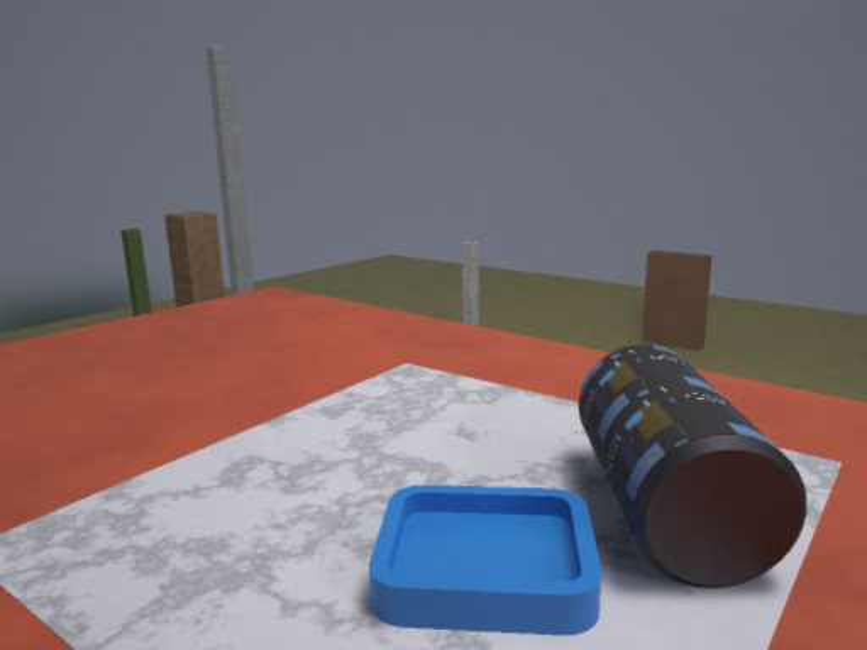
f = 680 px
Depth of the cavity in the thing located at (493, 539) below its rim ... 1 cm
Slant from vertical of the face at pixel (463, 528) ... 90 degrees
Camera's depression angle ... 15 degrees
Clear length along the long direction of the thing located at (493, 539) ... 7 cm
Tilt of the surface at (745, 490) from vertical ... 0 degrees
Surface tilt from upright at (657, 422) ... 57 degrees
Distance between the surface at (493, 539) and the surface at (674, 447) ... 9 cm
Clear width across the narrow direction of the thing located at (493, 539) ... 6 cm
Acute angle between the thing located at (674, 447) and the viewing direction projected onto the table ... 2 degrees
